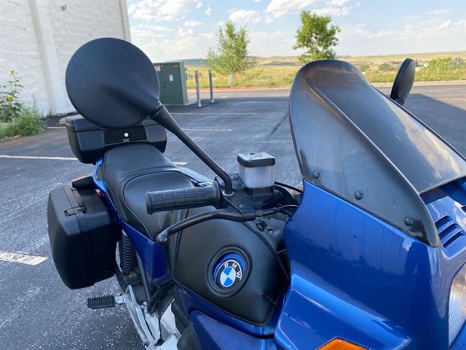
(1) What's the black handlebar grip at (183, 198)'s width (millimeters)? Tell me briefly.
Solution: The physical width of the black handlebar grip at (183, 198) comes out to 31 millimeters.
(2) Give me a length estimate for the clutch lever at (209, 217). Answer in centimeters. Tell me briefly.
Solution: Tip to tip, the clutch lever at (209, 217) measures about 18.1 centimeters.
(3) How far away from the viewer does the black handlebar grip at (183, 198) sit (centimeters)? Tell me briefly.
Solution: The black handlebar grip at (183, 198) is at a depth of 80.9 centimeters.
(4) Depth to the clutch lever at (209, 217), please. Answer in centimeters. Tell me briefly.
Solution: The estimated depth of the clutch lever at (209, 217) from the camera is 80.1 centimeters.
